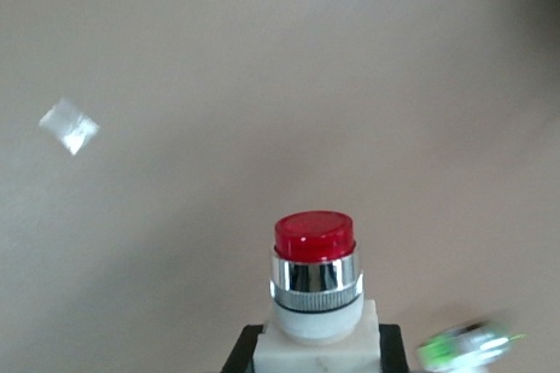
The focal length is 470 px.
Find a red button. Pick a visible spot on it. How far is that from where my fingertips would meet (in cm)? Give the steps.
Where the fingertips would meet: pixel (321, 351), depth ≈ 16.4 cm
Red button: pixel (311, 235), depth ≈ 13.8 cm
Forward = object depth − fingertip depth = 13.8 − 16.4 = -2.6 cm
Right of the fingertips ≈ -0.1 cm
Down from the fingertips ≈ -4.4 cm
Total distance = √(forward² + right² + down²) = √((-2.6)² + (-0.1)² + (-4.4)²) = 5.1 cm
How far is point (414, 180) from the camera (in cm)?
36.8
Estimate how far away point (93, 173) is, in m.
0.333
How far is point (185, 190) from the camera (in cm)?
34.5
